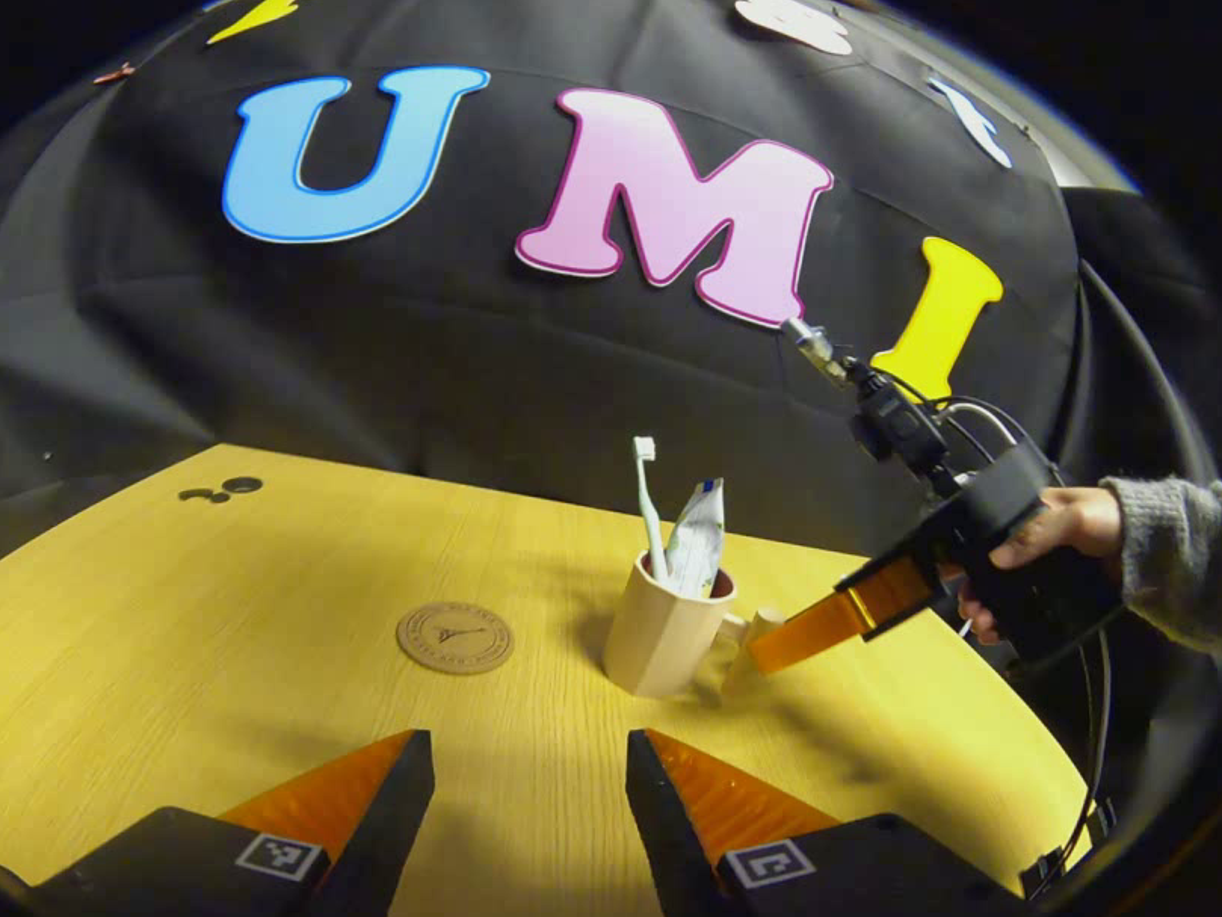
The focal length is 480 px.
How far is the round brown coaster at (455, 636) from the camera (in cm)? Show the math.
True span ≈ 8.8 cm
Edge pixels: (398, 639), (512, 639)
Span in the image = 512 − 398 = 114 px
Depth = focal length × true span / span in the image = 480 × 8.8 / 114 = 37.1 cm
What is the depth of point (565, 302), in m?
0.50
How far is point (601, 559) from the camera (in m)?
0.53
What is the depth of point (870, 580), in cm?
21.5
